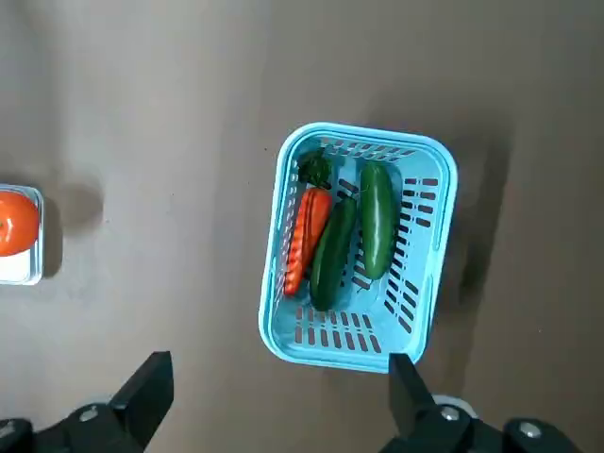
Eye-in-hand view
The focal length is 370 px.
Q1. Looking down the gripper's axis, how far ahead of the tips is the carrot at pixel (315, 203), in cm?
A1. 36

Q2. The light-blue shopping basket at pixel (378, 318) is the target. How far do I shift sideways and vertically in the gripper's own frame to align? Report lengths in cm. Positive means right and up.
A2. 12, -12

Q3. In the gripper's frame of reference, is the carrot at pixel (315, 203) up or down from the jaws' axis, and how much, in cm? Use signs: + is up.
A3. 5

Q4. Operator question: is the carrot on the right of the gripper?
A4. yep

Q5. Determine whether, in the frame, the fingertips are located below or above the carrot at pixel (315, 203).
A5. below

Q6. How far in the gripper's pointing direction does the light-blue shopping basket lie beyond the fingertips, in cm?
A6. 37

